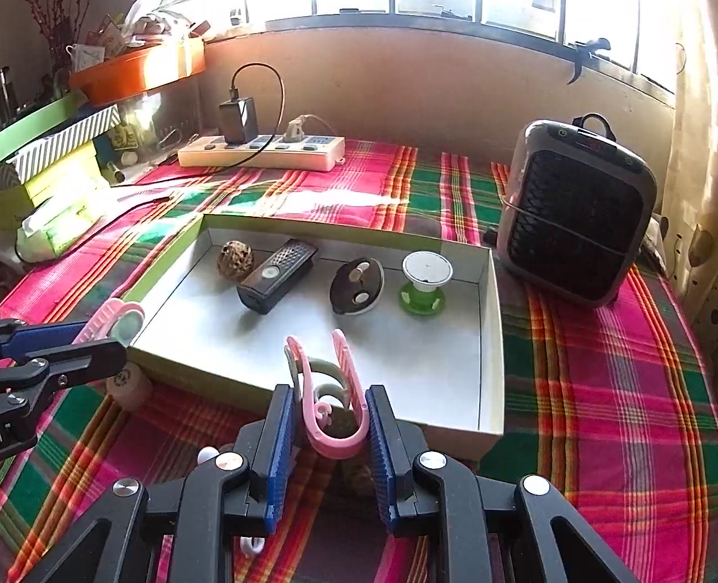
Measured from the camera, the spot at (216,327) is 227 mm away.
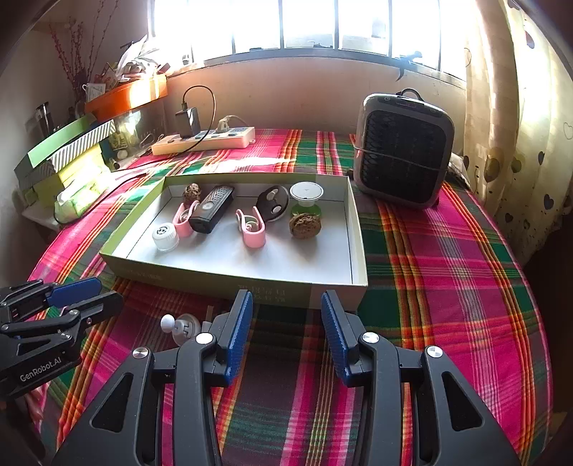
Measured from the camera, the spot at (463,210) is 254 mm away.
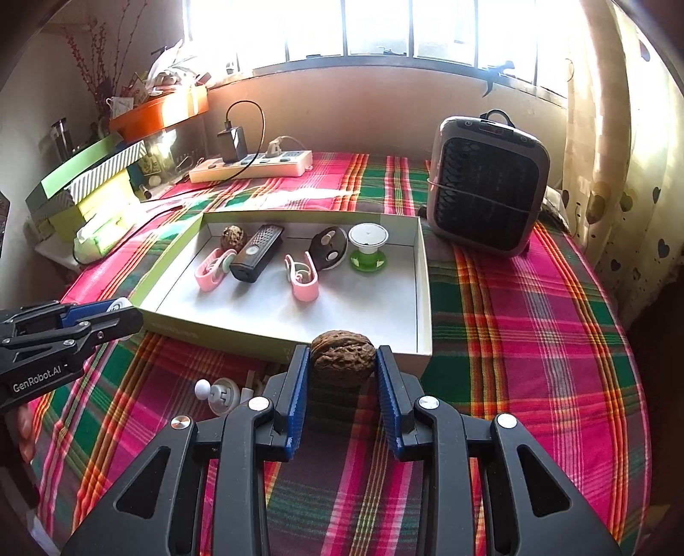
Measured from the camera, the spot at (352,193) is 356 mm away.
